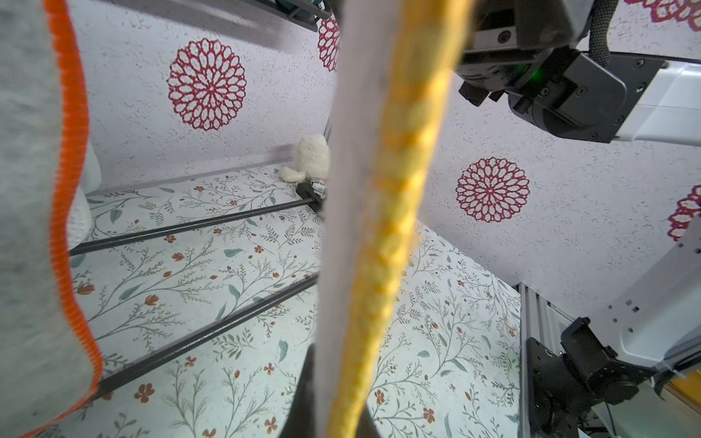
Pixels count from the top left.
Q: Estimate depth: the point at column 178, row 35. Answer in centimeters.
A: 40.4cm
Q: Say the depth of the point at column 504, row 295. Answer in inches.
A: 23.2in
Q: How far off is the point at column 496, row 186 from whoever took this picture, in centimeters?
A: 68.8cm
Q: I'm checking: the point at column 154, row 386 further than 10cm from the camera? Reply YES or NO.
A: YES
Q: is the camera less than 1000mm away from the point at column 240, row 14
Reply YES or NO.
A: YES
